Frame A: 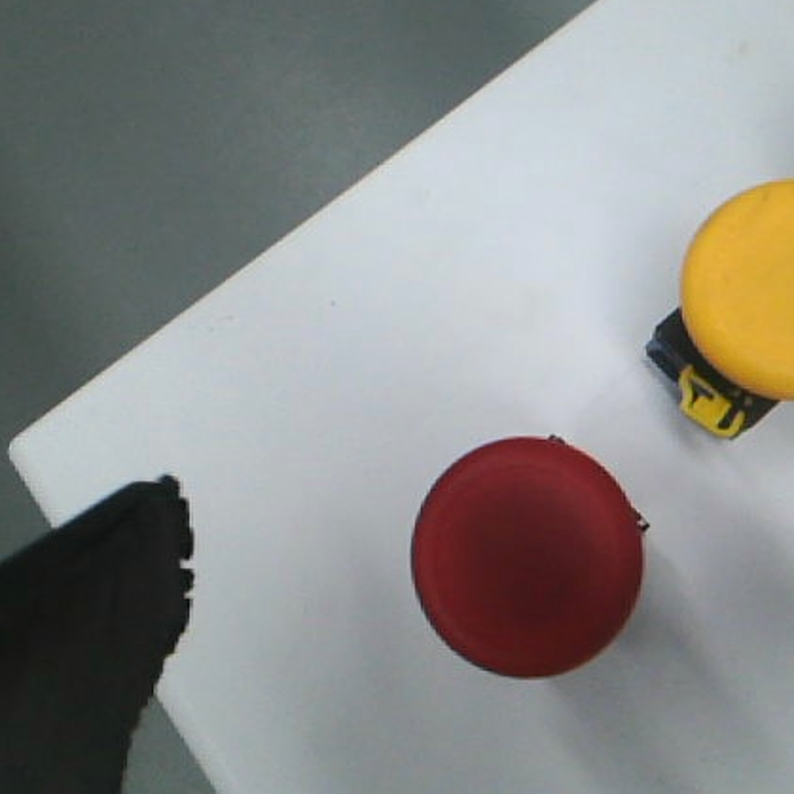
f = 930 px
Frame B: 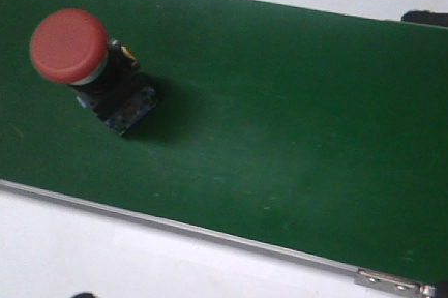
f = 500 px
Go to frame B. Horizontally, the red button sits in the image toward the left.
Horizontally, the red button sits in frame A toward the right.
